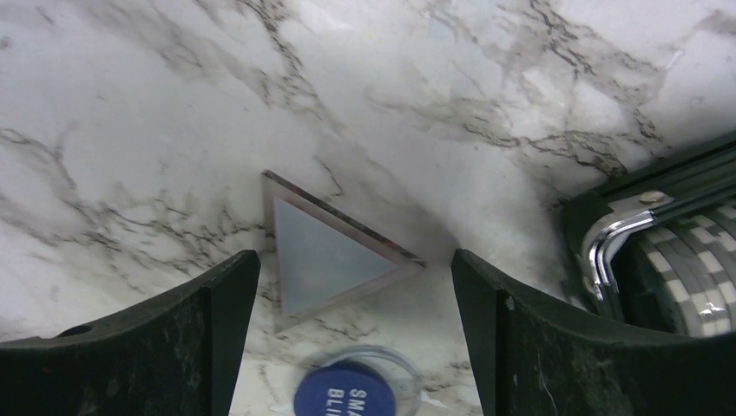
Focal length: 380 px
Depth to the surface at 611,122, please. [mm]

The depth is 129 millimeters.

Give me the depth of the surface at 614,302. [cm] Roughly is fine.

Approximately 12 centimeters.

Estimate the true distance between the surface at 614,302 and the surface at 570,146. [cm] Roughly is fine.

They're about 5 centimeters apart.

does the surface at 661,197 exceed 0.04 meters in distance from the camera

Yes

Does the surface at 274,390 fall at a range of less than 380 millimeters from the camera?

Yes

